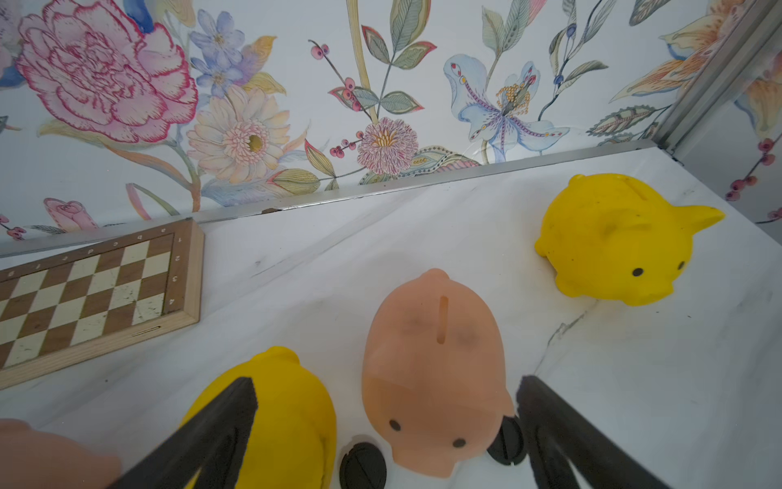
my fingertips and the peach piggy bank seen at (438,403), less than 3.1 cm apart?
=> Nope
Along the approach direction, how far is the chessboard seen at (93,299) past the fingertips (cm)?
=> Still 15.5 cm.
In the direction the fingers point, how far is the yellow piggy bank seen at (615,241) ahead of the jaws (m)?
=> Around 0.128 m to go.
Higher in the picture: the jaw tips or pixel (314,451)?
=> In the picture, the jaw tips appear higher than pixel (314,451).
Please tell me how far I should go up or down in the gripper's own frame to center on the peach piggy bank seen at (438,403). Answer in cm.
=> Move 5.3 cm down.
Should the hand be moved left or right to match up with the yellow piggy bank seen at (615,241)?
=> Right, judging by the image.
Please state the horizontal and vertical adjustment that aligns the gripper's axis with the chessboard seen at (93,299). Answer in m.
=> It's 0.293 m to the left and 0.086 m down.
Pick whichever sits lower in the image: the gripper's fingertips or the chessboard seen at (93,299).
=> In the image, the gripper's fingertips appear lower than the chessboard seen at (93,299).
